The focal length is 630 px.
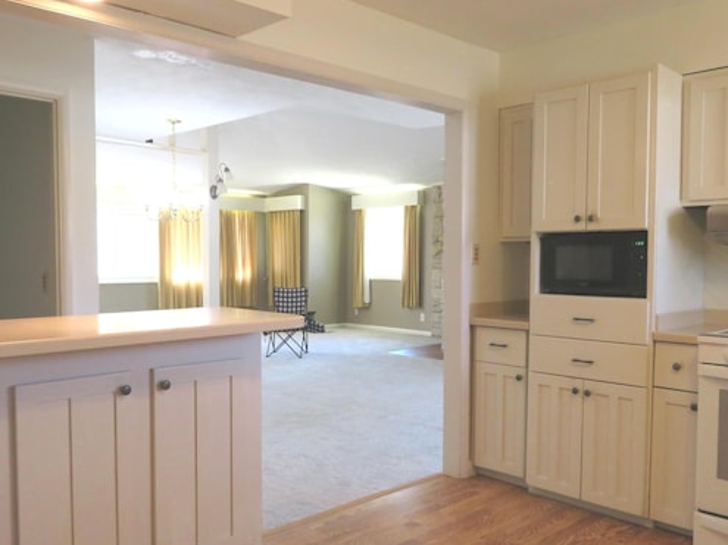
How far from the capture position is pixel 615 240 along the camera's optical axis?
3043 mm

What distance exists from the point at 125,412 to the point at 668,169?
102 inches

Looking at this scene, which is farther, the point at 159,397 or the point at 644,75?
the point at 644,75

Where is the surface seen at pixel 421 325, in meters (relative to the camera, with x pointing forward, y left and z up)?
(10.47, -0.95, -0.89)

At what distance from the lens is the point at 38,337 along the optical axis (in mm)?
1768

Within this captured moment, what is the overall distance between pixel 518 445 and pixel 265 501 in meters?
1.38

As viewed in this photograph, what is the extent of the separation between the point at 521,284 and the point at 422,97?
1.34 m

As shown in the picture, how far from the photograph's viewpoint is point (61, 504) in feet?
6.11

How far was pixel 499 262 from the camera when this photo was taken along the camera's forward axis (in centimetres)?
381

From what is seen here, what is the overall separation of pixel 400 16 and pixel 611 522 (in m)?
2.66

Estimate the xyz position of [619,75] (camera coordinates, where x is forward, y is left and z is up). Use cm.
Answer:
(301, -119, 92)

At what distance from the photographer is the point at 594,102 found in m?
3.09

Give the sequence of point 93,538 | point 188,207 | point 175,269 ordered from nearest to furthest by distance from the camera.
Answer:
point 93,538 → point 188,207 → point 175,269

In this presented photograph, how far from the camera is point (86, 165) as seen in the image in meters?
3.52

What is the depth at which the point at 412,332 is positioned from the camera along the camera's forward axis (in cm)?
1057

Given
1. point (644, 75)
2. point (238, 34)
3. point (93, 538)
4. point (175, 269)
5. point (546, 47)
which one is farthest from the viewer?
point (175, 269)

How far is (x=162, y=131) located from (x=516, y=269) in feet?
13.7

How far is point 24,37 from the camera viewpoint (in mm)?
3229

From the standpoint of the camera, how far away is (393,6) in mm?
3040

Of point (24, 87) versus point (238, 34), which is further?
point (24, 87)

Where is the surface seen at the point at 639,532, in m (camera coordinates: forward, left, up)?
(2.90, -1.25, -1.19)

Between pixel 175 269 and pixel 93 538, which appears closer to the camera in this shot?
pixel 93 538

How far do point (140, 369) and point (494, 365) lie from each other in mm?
2083
